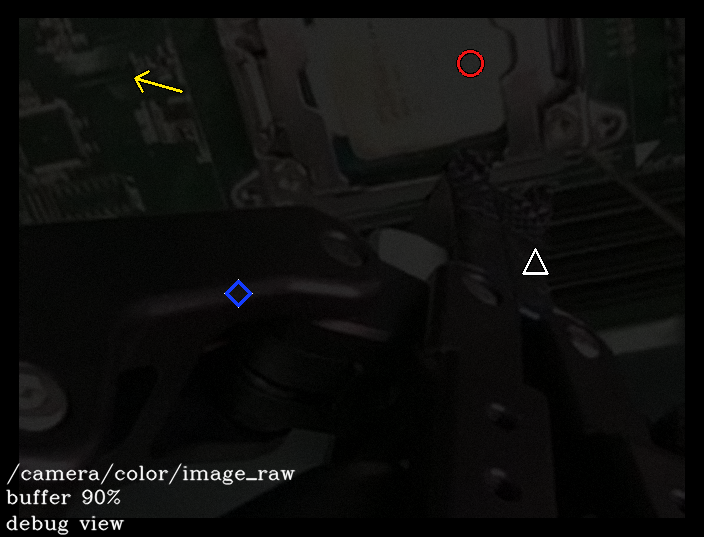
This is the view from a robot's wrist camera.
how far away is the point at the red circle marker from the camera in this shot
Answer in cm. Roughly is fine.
about 22 centimeters
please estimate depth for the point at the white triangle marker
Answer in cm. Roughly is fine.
about 14 centimeters
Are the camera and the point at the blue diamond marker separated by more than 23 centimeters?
no
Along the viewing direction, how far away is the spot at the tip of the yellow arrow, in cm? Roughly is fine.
about 23 centimeters
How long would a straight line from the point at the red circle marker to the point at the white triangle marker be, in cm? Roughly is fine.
about 9 centimeters
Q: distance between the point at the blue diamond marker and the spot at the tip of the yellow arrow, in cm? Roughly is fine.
about 15 centimeters
